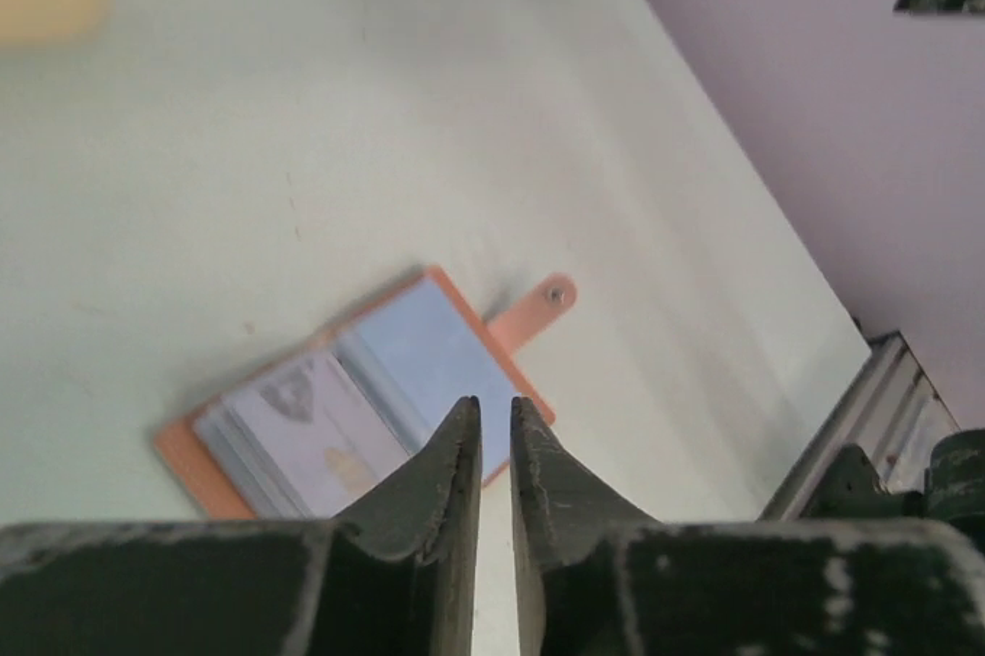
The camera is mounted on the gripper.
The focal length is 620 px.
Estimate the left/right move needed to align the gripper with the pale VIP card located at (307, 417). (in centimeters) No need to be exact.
left 8cm
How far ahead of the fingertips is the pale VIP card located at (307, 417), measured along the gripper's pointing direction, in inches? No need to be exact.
2in
